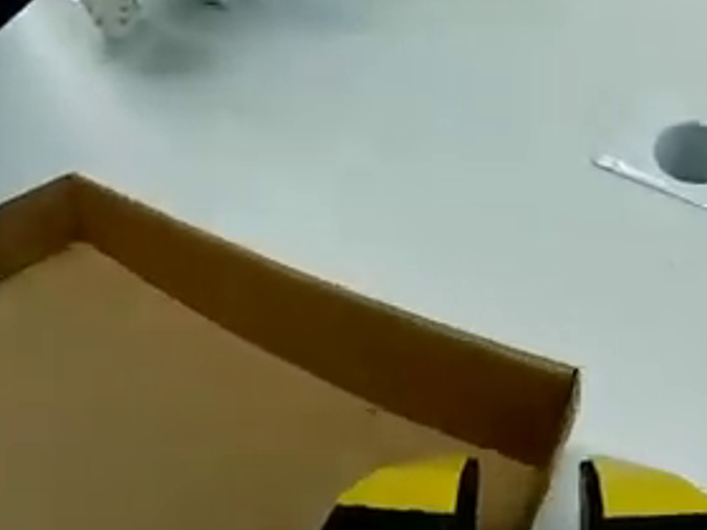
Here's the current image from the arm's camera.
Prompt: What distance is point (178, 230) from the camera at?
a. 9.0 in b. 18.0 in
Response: a. 9.0 in

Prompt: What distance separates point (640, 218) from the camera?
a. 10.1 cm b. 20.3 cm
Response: b. 20.3 cm

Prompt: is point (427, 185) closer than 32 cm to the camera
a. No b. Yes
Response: b. Yes

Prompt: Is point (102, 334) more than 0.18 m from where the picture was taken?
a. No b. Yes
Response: b. Yes

